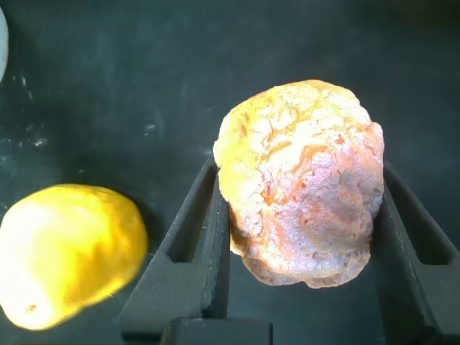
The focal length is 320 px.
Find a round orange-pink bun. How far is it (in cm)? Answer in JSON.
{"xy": [299, 147], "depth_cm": 8.7}
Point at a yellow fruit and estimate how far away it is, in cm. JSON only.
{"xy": [72, 243], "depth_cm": 15.1}
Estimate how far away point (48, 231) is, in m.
0.151
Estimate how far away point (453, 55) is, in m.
0.175
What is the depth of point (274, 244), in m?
0.090
